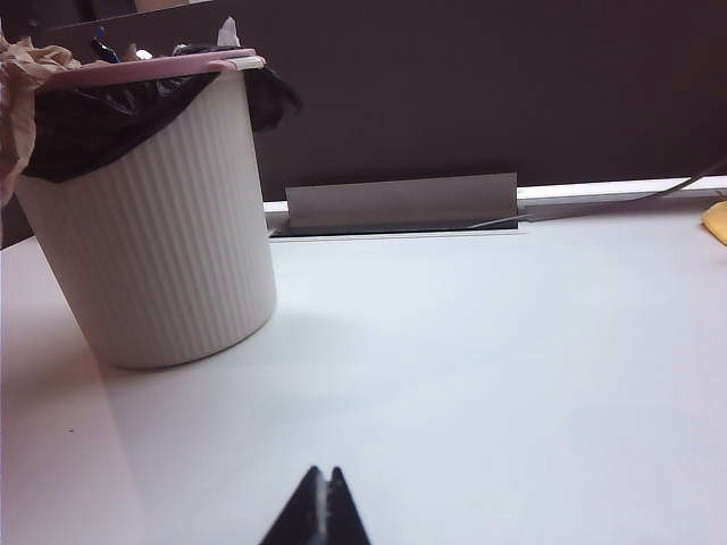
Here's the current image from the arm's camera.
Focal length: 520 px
how far is it the surface at <557, 108> to the surface at <269, 319> 50.9 cm
Please tell me the depth of the surface at <629, 23> as seen from the camera. 67.6 cm
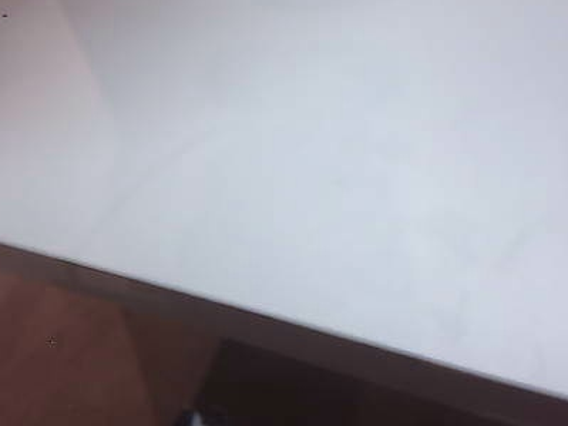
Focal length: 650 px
how far is it the surface at <53, 366> to the surface at <63, 107> 103.6 cm
Please tell me the depth of the surface at <449, 354> as seen from the camera. 18.5 cm
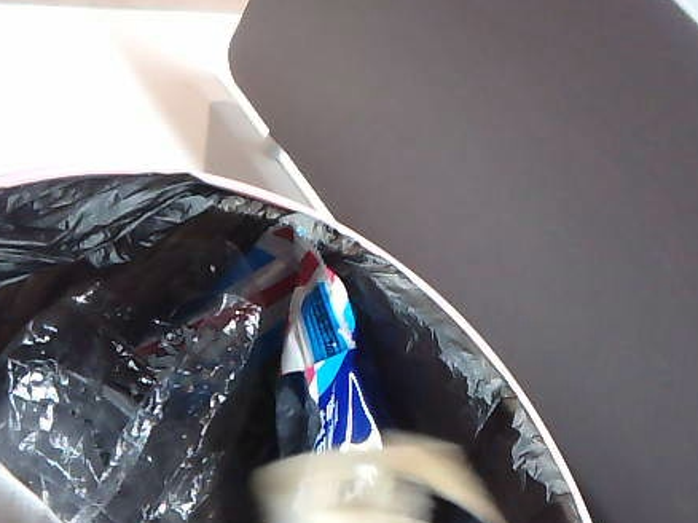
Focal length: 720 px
how far is it the surface at <553, 72> to the surface at <526, 62> 2.2 cm
Please tell me the depth of the surface at <375, 62> as seen from the camera. 60.2 cm
